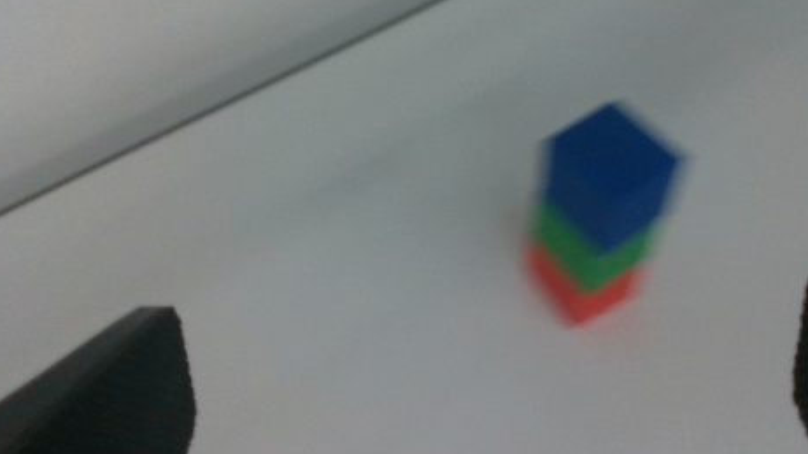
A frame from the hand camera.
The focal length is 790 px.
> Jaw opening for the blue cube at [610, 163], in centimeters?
approximately 7.1 centimeters
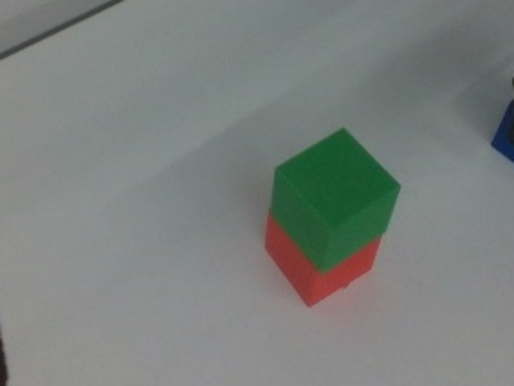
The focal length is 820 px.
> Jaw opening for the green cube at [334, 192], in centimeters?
approximately 6.4 centimeters
